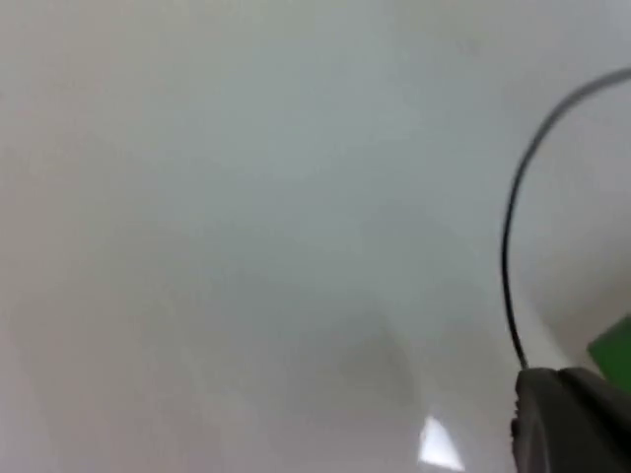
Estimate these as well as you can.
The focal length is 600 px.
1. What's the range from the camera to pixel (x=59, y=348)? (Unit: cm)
17.1cm
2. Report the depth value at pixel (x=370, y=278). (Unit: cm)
18.4cm
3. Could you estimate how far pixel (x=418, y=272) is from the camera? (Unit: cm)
18.5cm
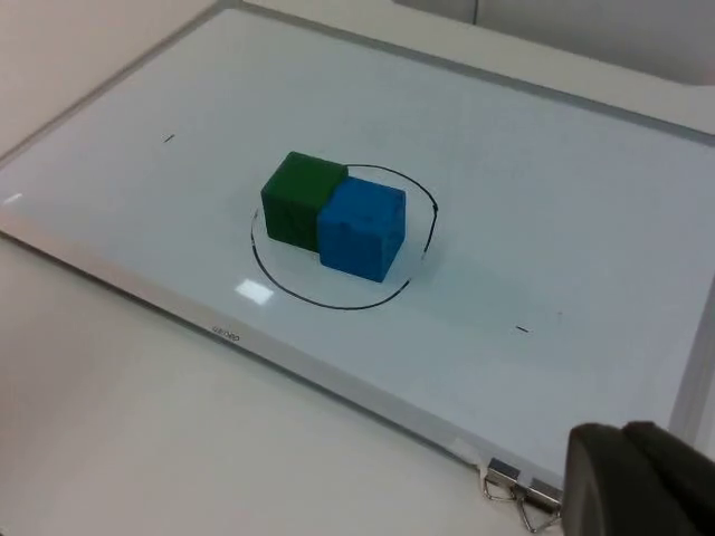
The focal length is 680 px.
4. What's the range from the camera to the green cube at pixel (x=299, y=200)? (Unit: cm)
48.4cm
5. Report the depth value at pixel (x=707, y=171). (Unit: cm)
57.3cm
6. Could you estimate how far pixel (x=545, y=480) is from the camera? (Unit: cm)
39.4cm
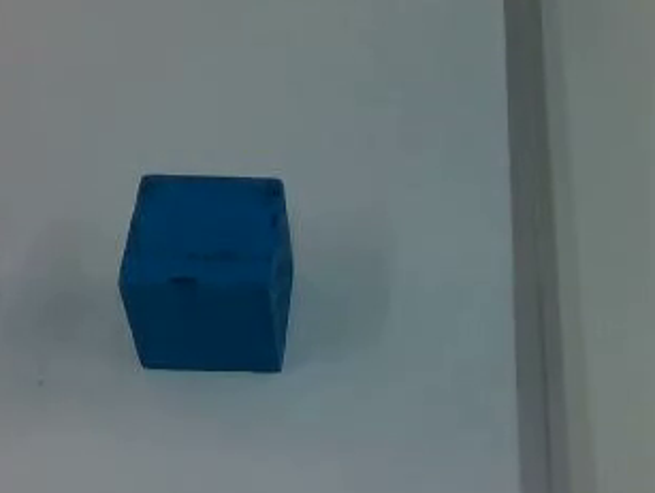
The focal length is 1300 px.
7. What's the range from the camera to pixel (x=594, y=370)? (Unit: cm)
45.6cm
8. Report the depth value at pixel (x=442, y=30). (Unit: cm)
57.7cm
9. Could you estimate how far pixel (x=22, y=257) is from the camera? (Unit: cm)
50.4cm
